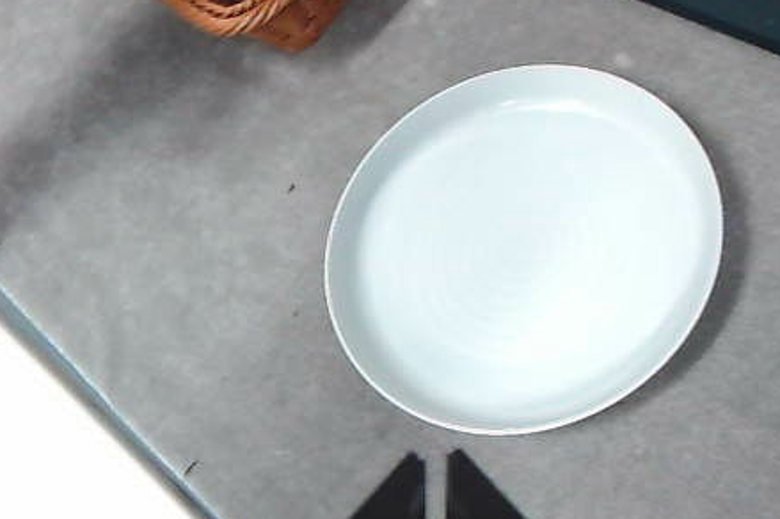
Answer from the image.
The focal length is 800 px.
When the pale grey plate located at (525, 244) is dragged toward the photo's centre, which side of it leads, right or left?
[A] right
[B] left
[B] left
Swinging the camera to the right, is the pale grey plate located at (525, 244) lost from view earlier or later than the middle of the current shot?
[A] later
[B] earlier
[A] later
